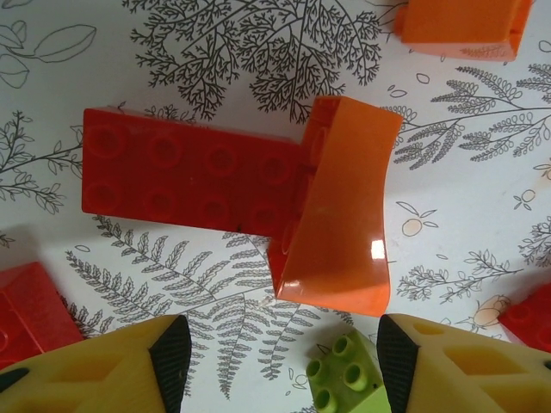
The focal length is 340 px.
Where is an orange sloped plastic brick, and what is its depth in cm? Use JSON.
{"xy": [461, 29], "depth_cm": 9.4}
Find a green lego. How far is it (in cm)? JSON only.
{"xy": [345, 380], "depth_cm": 12.8}
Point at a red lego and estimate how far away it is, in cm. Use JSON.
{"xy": [37, 326], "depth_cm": 11.1}
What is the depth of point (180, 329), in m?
0.09
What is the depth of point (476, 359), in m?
0.07
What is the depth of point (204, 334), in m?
0.14
